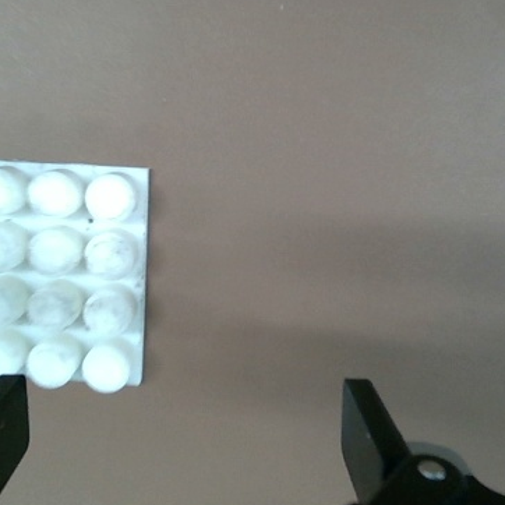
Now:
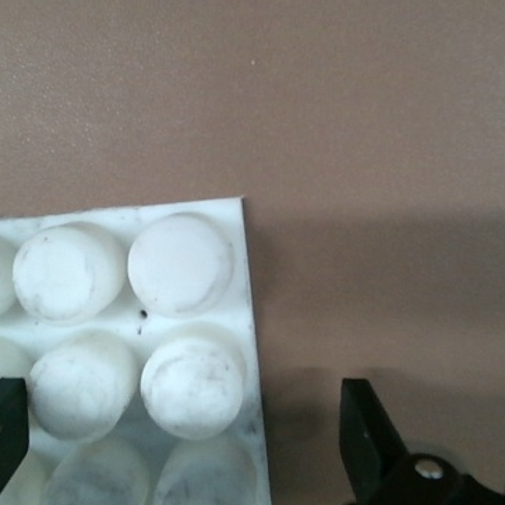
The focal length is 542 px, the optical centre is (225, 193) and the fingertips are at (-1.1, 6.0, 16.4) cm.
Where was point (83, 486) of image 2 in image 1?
[50, 297]
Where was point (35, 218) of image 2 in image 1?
[40, 163]
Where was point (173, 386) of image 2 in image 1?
[100, 254]
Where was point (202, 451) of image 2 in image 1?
[110, 287]
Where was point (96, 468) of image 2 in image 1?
[57, 291]
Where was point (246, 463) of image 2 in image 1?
[131, 298]
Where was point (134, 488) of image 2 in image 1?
[75, 303]
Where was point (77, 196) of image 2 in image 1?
[63, 155]
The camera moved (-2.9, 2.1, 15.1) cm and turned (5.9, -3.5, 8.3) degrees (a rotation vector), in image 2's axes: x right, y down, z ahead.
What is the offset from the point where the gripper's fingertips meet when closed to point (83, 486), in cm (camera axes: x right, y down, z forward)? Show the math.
Same point in image 1: (50, 297)
Lens distortion: small
With the camera's turn undone = (50, 297) rotated by (-5.9, 3.5, -8.3) degrees = (102, 376)
Parallax in y = 376 - 486 = -110 px
Pixels from centre = 376 - 193 = 183 px
Depth = (focal length * move down - pixels from centre * move ahead) / parallax = (542 * 2.1 - 183 * 15.1) / (-110) = (1138.2 - 2763.3) / (-110) = -1625.1 / (-110) = 14.8 cm
Right of the camera = (x - centre x) * depth / focal length = (83 - 225) * 14.8 / 542 = -3.9 cm
Down from the camera = (y - centre y) * depth / focal length = (486 - 193) * 14.8 / 542 = 8.0 cm
Offset = (right, down, depth) - fingertips = (-3.9, 8.0, 14.8) - (-1.1, 6.0, 16.4) = (-2.8, 2.0, -1.6) cm
Would the fingertips close on that exact spot? no
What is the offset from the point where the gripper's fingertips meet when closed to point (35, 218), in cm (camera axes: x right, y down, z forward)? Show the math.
Same point in image 1: (40, 163)
Lens distortion: small
With the camera's turn undone = (40, 163) rotated by (-5.9, 3.5, -8.3) degrees = (77, 243)
Parallax in x = 77 - 35 = 42 px
Pixels from centre = 77 - 225 = -148 px
Depth = (focal length * move right - pixels from centre * move ahead) / parallax = (542 * (-2.9) - (-148) * 15.1) / 42 = (-1571.8 - (-2234.8)) / 42 = 663 / 42 = 15.8 cm
Right of the camera = (x - centre x) * depth / focal length = (35 - 225) * 15.8 / 542 = -5.5 cm
Down from the camera = (y - centre y) * depth / focal length = (218 - 193) * 15.8 / 542 = 0.7 cm
Offset = (right, down, depth) - fingertips = (-5.5, 0.7, 15.8) - (-1.1, 6.0, 16.4) = (-4.4, -5.3, -0.6) cm
Would the fingertips close on that exact spot? no
